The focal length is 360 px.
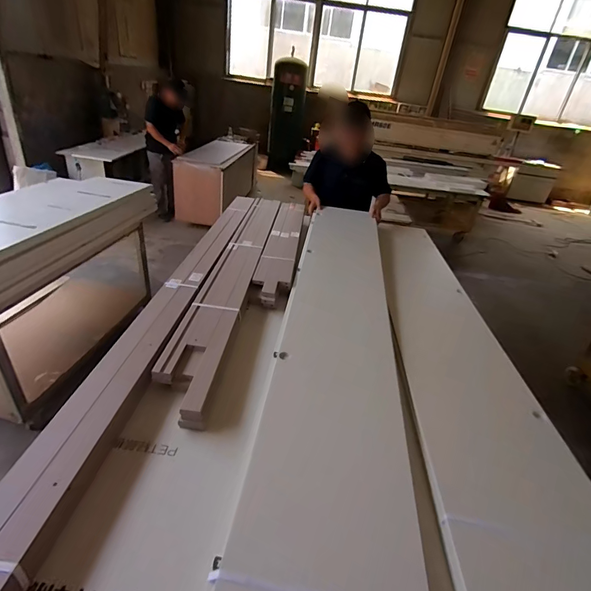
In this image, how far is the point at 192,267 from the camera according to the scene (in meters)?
1.379

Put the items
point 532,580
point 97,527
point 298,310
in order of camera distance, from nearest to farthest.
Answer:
point 97,527 → point 532,580 → point 298,310

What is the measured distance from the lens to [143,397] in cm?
90.6

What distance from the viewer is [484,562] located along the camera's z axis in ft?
2.900

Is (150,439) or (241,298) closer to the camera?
(150,439)

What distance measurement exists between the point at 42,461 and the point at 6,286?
1022mm

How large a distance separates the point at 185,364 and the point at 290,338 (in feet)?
1.043

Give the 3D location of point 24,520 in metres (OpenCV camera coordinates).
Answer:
(-0.443, 0.367, 0.593)

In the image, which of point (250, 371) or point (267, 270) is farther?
point (267, 270)

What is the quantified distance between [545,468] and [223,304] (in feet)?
3.274

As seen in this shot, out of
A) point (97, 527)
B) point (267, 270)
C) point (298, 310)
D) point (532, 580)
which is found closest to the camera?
point (97, 527)

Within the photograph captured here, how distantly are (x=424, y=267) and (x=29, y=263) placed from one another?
1.714m

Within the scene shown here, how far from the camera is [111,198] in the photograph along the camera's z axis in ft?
6.324

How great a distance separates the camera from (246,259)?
1.507 metres

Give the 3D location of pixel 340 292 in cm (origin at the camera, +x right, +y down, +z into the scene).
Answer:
(16.6, -1.3, 134.9)

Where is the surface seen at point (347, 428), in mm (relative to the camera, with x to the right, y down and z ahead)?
(120, 306, 833)

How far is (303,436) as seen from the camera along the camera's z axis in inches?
31.88

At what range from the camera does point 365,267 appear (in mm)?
1476

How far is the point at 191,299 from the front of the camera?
3.941ft

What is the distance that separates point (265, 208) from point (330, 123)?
1.870 feet

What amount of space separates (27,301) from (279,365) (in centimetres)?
204.6

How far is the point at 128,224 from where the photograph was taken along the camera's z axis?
85.62 inches
